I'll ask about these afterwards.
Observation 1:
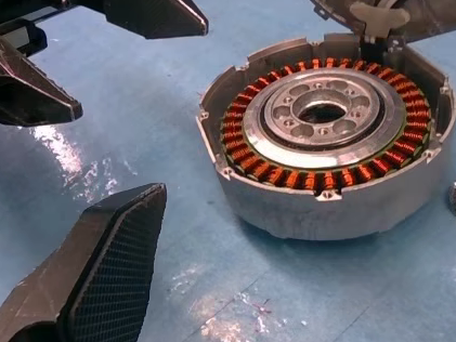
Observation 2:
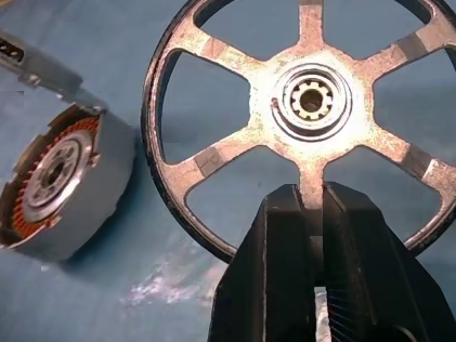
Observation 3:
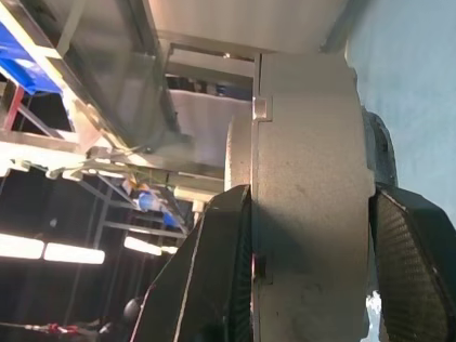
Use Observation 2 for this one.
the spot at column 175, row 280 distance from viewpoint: 20.0 centimeters
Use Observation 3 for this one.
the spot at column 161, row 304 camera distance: 6.8 centimeters
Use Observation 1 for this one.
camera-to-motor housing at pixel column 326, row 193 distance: 13.3 centimeters
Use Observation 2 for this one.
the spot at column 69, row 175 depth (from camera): 24.3 centimeters
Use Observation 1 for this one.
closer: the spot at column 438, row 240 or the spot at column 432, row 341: the spot at column 432, row 341
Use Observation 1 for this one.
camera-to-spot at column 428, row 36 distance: 15.9 centimeters
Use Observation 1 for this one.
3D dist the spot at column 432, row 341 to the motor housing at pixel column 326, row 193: 5.3 centimeters
